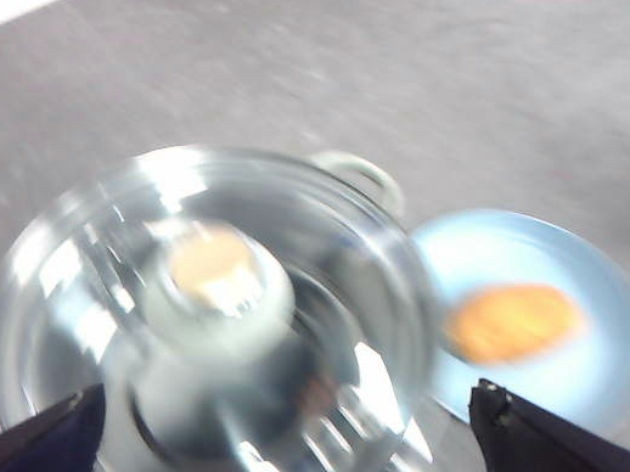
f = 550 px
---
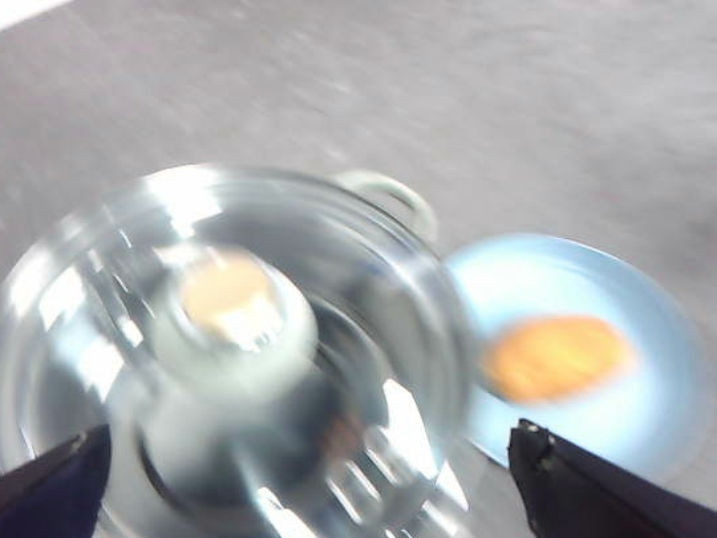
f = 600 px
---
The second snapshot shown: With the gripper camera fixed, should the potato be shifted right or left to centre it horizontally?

Left.

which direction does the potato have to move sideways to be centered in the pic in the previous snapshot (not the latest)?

Left.

